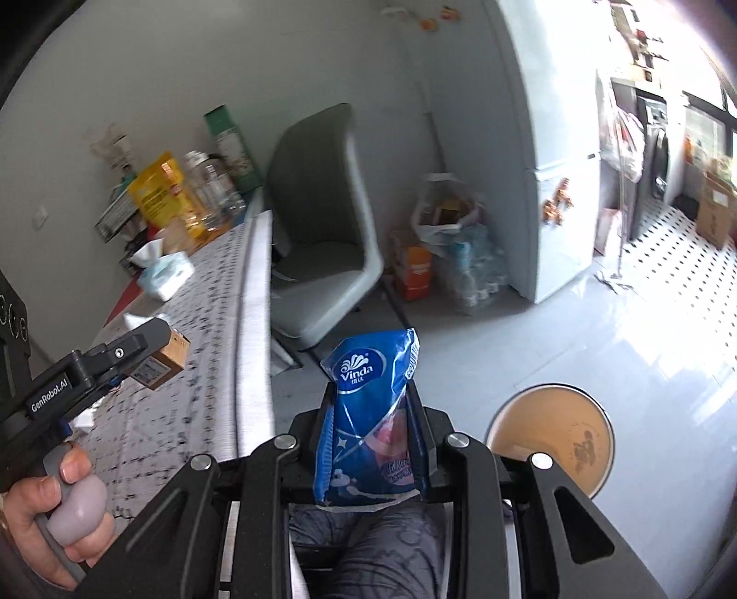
How long would a straight line from the point at column 184, row 343 to the point at column 552, row 422 be (cm)?
63.8 cm.
is the point at column 552, row 422 further away than 20 cm from cam
Yes or no?
Yes.
Who is nearer to the camera, the point at column 284, row 209 or the point at column 393, row 372?
The point at column 393, row 372.
Along the viewing direction, how far away is the point at column 329, row 156 (cm)?
71.2 cm.
Distance of the point at column 192, row 424 from camera < 28 cm? Yes or no?
Yes.
What distance separates the point at column 295, row 285 from the camera (cm)?
88.7 cm.
Guess how far the point at column 184, row 343 is from the lens. Use cm.
16.4 cm.
The point at column 192, row 424 from the point at column 393, row 372, distance (cm)?
21.0 cm.
